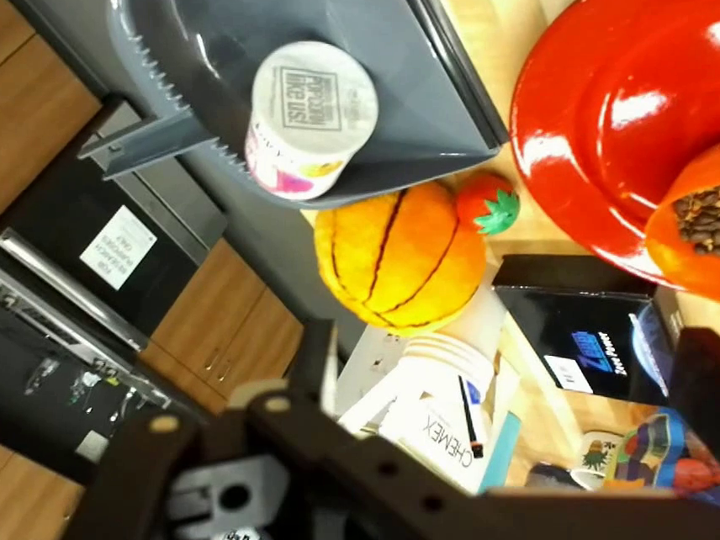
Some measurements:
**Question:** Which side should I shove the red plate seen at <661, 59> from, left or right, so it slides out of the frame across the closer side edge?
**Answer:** left

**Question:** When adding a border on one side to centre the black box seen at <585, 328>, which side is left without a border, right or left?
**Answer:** left

